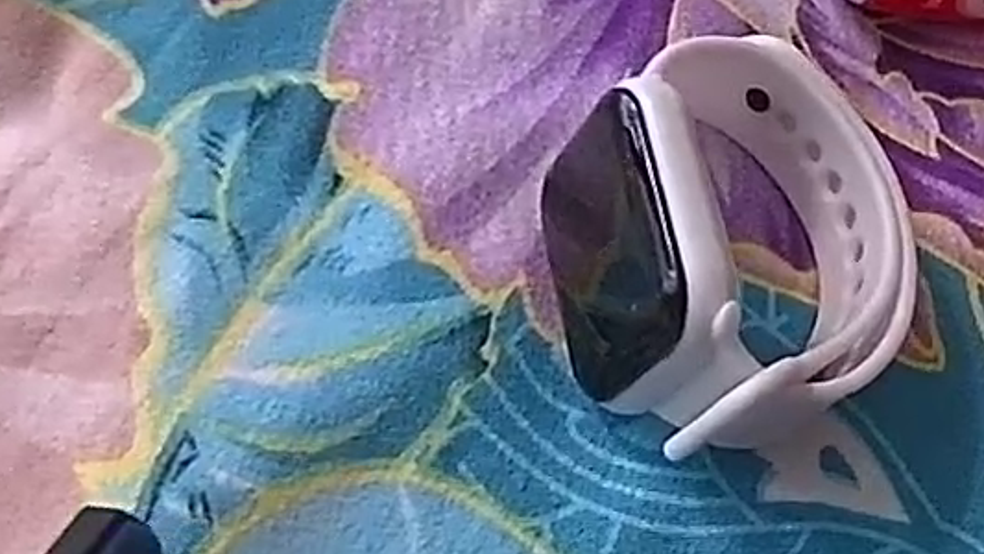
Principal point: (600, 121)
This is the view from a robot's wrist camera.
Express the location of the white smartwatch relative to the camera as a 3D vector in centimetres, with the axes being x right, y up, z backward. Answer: (0.0, -0.3, -14.1)
